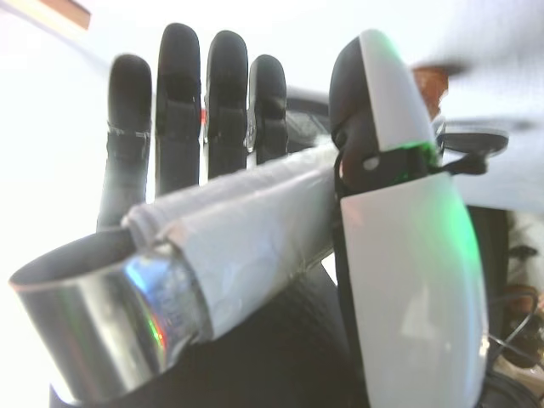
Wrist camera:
Query: Estimate the camera's range to the surface at (442, 82). [centimetres] Answer in JSON.
Result: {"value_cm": 17.9}
Query: From the camera, how far is the surface at (364, 24), in centimetres? Answer in JSON.
Result: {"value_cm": 15.9}
Query: How far is the surface at (364, 24) to the surface at (442, 82), in centimetres? Answer in JSON.
Result: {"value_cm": 6.9}
